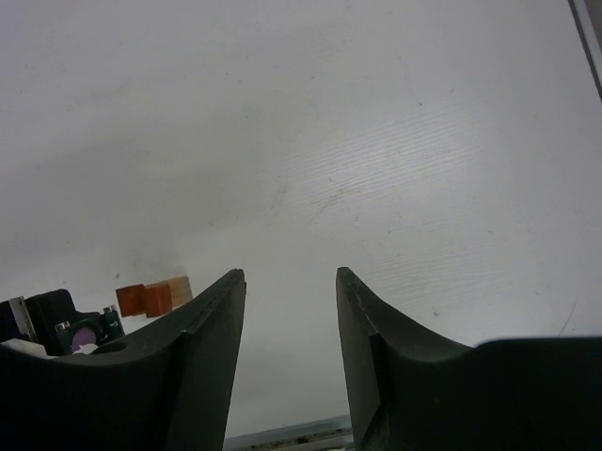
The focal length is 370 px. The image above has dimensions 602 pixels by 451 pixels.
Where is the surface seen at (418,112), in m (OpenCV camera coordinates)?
(0.126, -0.127, 0.404)

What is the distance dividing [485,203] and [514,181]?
37 mm

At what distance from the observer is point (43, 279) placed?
0.447 metres

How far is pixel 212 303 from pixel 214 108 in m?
0.374

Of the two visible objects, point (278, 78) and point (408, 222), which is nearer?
point (408, 222)

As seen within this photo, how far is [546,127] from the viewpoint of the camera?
38.7 centimetres

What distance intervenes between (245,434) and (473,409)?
1.437ft

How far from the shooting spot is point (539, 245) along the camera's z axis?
1.251ft

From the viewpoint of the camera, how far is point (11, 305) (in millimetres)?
176

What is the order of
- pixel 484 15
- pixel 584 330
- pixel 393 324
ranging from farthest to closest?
pixel 484 15 > pixel 584 330 > pixel 393 324

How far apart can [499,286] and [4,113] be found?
0.626 m

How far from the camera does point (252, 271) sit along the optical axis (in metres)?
0.417

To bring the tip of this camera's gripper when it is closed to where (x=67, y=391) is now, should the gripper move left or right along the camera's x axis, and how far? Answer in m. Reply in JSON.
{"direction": "left", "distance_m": 0.021}

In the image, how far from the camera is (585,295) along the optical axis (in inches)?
14.70

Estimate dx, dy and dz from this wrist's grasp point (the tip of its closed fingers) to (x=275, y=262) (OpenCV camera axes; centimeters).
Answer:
(-2.6, 1.9, 26.5)

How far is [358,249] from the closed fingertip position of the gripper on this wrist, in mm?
263

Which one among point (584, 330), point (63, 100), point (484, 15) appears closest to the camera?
point (584, 330)

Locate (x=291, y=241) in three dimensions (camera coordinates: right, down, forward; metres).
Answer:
(-0.013, 0.014, 0.414)

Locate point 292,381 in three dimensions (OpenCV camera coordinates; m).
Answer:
(-0.012, 0.168, 0.405)

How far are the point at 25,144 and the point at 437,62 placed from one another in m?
0.505

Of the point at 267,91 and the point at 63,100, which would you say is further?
the point at 63,100

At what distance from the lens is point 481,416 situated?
3.3cm

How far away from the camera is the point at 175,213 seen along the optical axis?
1.417ft

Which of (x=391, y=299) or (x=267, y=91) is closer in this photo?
(x=391, y=299)

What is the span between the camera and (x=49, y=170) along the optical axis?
0.455 meters

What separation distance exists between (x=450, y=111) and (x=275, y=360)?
332 millimetres

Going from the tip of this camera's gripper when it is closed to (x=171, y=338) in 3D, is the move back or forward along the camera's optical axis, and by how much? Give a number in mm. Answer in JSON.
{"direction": "back", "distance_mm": 69}
